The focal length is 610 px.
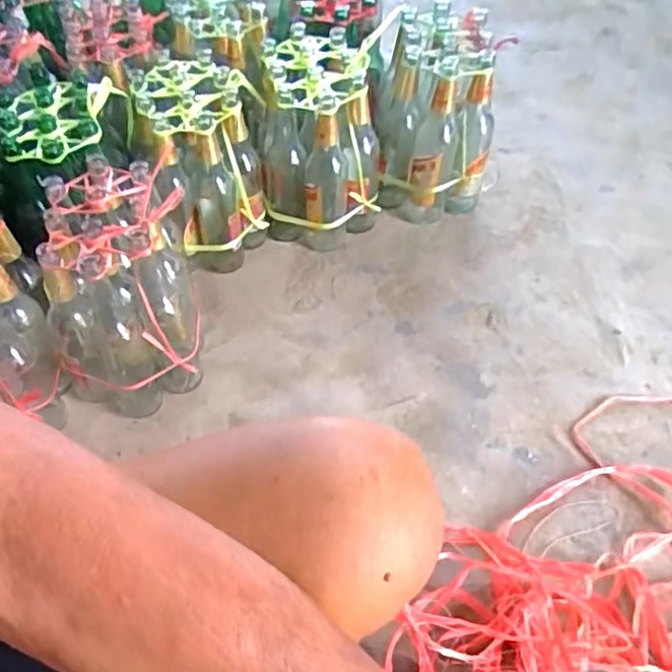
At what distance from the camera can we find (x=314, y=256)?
3.770ft

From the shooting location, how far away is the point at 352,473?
0.261 m

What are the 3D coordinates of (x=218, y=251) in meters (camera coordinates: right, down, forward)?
(-0.202, -0.138, 1.042)

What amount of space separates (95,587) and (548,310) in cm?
100.0

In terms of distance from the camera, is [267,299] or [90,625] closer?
[90,625]

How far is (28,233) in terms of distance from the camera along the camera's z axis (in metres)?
0.957

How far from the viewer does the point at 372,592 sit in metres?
0.254

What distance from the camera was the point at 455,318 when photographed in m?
1.054

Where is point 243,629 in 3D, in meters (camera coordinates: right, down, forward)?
(-0.034, 0.106, 0.205)

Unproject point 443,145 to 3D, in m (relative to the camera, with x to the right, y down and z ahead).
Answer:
(0.167, -0.306, 1.114)

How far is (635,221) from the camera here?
1.270m

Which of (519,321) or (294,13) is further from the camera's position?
(294,13)

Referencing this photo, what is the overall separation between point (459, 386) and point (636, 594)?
35.9cm

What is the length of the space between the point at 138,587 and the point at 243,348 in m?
0.764

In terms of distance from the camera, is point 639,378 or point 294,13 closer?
point 639,378

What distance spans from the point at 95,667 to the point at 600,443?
2.802 feet

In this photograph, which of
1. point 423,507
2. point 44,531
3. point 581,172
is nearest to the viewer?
point 44,531

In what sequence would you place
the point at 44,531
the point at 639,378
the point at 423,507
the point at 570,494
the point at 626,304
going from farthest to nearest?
the point at 626,304
the point at 639,378
the point at 570,494
the point at 423,507
the point at 44,531

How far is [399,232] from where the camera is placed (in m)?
1.214

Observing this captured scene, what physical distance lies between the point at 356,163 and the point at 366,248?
0.595 feet

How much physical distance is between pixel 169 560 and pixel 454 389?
30.85 inches

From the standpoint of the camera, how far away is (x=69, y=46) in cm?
111.7

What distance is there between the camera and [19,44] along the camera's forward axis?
106.3 cm
